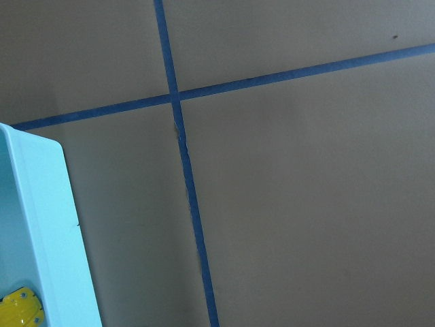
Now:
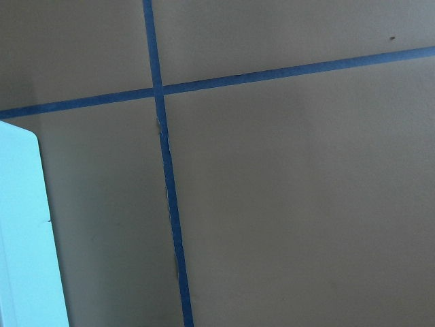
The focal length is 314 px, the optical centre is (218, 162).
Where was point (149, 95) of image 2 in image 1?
[166, 101]
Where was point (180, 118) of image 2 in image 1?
[196, 122]
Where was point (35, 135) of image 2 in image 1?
[60, 144]
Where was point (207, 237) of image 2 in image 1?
[227, 233]
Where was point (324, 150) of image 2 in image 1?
[334, 146]
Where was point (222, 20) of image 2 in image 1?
[232, 26]
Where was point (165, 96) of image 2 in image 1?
[181, 101]
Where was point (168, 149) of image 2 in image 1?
[187, 152]
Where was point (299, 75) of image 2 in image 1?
[308, 77]
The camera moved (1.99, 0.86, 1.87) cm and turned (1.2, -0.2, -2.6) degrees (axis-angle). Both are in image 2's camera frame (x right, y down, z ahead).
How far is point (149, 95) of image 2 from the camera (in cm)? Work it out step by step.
In image 1: (166, 101)
Lens distortion: small
Without the rotation = (166, 101) rotated by (-1.2, 0.2, 2.6) degrees = (170, 106)
Shift in x = 170 − 149 = 21 px
Pixels from centre = 170 − 218 = -48 px
Depth = (focal length × move right − pixels from centre × move ahead) ÷ shift = (314 × 1.99 − (-48) × 1.87) ÷ 21 = (624.86 − (-89.76)) ÷ 21 = 714.62 ÷ 21 = 34.0 cm
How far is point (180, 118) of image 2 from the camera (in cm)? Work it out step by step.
In image 1: (196, 122)
Lens distortion: small
Without the rotation = (196, 122) rotated by (-1.2, 0.2, 2.6) degrees = (199, 128)
Shift in x = 199 − 180 = 19 px
Pixels from centre = 199 − 218 = -19 px
Depth = (focal length × move right − pixels from centre × move ahead) ÷ shift = (314 × 1.99 − (-19) × 1.87) ÷ 19 = (624.86 − (-35.53)) ÷ 19 = 660.39 ÷ 19 = 34.8 cm
